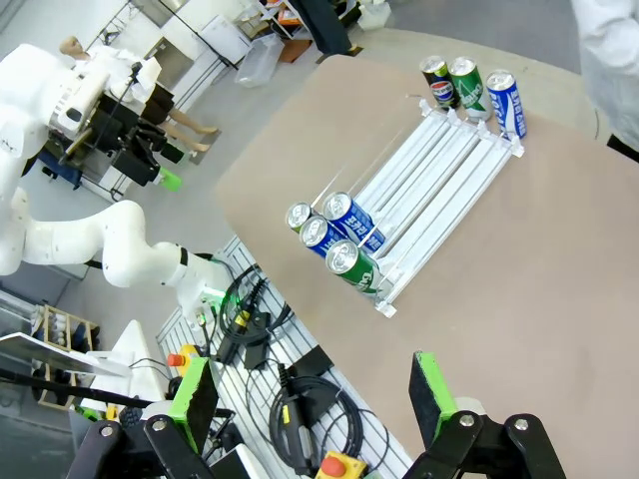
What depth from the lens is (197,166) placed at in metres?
3.161

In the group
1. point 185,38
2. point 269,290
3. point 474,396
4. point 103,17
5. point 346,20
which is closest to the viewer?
point 474,396

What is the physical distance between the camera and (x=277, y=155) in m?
0.957

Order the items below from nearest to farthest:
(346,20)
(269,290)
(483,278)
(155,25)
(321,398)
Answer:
(483,278) < (321,398) < (269,290) < (346,20) < (155,25)

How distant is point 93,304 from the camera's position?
342.8 cm

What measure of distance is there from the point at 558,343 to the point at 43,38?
479.1 centimetres

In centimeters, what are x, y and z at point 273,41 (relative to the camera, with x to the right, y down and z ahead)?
(-45.3, -200.3, 313.3)

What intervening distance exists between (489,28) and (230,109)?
7.954 ft

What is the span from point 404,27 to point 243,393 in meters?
2.623

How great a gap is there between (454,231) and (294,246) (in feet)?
1.123

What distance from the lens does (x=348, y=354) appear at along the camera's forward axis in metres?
0.598

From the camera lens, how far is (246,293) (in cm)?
100.4

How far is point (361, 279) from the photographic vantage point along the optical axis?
52.3 centimetres

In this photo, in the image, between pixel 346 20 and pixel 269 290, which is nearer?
pixel 269 290

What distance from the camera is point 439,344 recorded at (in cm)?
51.9

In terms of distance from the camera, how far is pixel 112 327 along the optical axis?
9.685ft

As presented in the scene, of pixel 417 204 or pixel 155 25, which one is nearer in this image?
pixel 417 204

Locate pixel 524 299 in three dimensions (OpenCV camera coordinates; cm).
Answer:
(29.9, 7.6, 47.1)

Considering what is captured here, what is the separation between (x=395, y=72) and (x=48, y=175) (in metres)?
4.274

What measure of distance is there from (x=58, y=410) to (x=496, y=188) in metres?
3.204

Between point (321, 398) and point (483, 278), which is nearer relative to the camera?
point (483, 278)

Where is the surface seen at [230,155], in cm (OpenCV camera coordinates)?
(-73.9, -76.4, 288.5)

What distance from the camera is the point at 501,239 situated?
52.7cm
